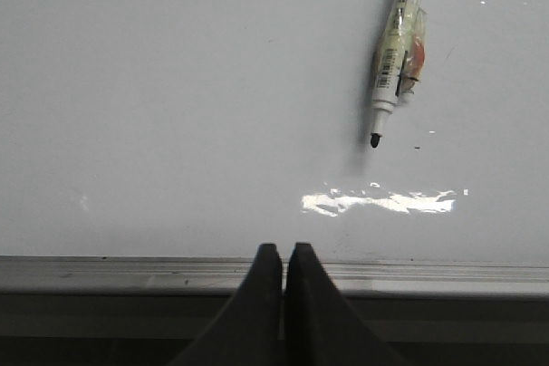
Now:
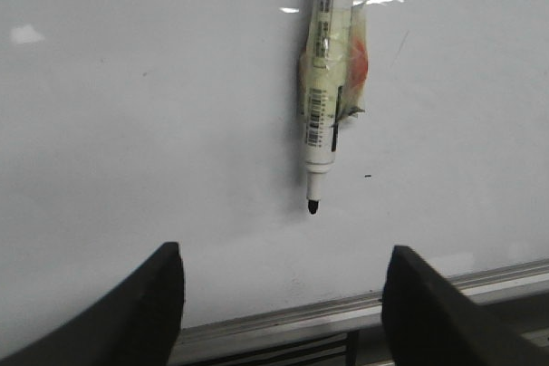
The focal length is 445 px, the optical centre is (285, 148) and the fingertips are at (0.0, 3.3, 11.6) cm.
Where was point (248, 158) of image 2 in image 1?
[327, 113]
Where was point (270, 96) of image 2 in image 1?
[351, 71]
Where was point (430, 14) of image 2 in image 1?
[469, 38]
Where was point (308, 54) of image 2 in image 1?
[386, 31]
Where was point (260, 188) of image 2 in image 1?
[331, 139]
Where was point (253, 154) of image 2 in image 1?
[331, 110]
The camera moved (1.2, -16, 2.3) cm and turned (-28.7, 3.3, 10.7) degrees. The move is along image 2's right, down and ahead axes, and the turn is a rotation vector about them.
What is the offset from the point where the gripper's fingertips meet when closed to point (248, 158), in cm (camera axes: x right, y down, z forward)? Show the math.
Same point in image 1: (327, 113)
Lens distortion: small
Corrected for the turn = (327, 113) rotated by (28.7, -3.3, -10.7) degrees = (274, -148)
Disparity in y = -148 − 158 = -306 px
Pixels from centre = -148 − 148 = -296 px
Depth = (focal length × move down − pixels from centre × move ahead) ÷ disparity = (445 × (-16) − (-296) × 2.3) ÷ (-306) = (-7120 − (-680.8)) ÷ (-306) = -6439.2 ÷ (-306) = 21.0 cm
Right of the camera = (x − centre x) × depth ÷ focal length = (248 − 285) × 21.0 ÷ 445 = -1.7 cm
Down from the camera = (y − centre y) × depth ÷ focal length = (158 − 148) × 21.0 ÷ 445 = 0.5 cm
Offset = (right, down, depth) − fingertips = (-1.7, 0.5, 21.0) − (0.0, 3.3, 11.6) = (-1.7, -2.8, 9.4) cm
Between the fingers? no
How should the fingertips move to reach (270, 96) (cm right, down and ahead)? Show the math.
Same point in image 1: (351, 71)
Lens distortion: small
Corrected for the turn = (351, 71) rotated by (28.7, -3.3, -10.7) degrees = (294, -216)
Disparity in y = -216 − 96 = -312 px
Pixels from centre = -216 − 148 = -364 px
Depth = (focal length × move down − pixels from centre × move ahead) ÷ disparity = (445 × (-16) − (-364) × 2.3) ÷ (-312) = (-7120 − (-837.2)) ÷ (-312) = -6282.8 ÷ (-312) = 20.1 cm
Right of the camera = (x − centre x) × depth ÷ focal length = (270 − 285) × 20.1 ÷ 445 = -0.7 cm
Down from the camera = (y − centre y) × depth ÷ focal length = (96 − 148) × 20.1 ÷ 445 = -2.3 cm
Offset = (right, down, depth) − fingertips = (-0.7, -2.3, 20.1) − (0.0, 3.3, 11.6) = (-0.7, -5.6, 8.5) cm
Between the fingers? no
